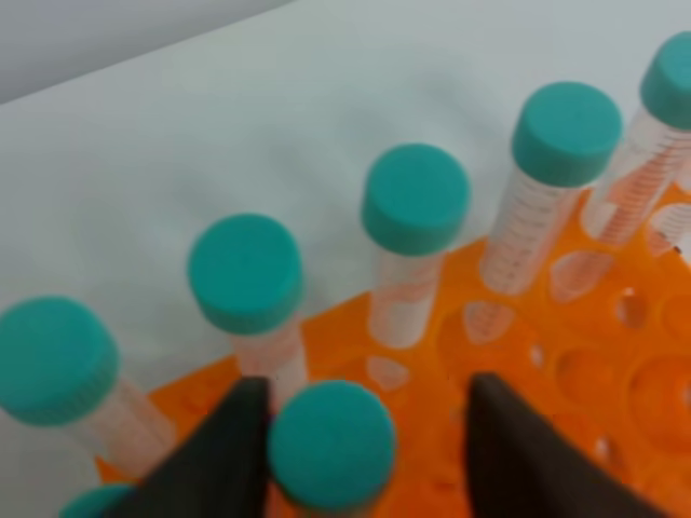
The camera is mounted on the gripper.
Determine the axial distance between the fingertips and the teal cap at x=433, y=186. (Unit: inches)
roughly 2.3 in
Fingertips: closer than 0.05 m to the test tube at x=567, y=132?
no
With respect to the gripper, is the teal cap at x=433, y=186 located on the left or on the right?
right
